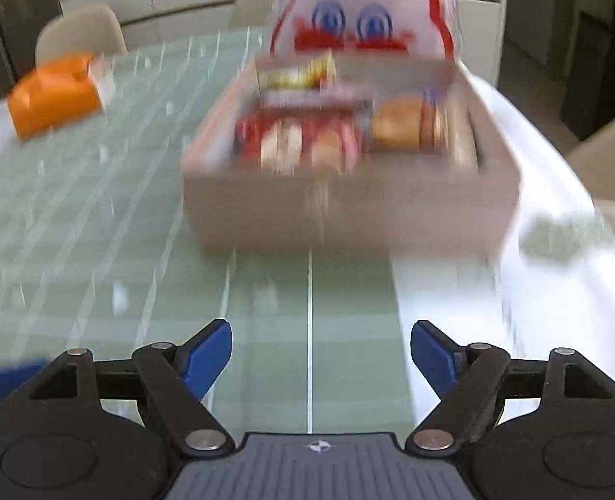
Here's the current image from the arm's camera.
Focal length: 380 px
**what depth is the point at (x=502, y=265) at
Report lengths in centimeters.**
The depth is 22.2 centimeters.

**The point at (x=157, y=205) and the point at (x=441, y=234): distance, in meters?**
roughly 0.217 meters

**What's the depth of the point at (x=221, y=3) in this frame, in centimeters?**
I'd say 112.6 centimeters.

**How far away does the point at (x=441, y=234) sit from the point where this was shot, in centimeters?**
Maybe 21.7 centimeters.

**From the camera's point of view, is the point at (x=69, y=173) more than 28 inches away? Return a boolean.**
False

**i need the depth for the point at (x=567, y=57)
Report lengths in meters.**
I'd estimate 2.191 meters.

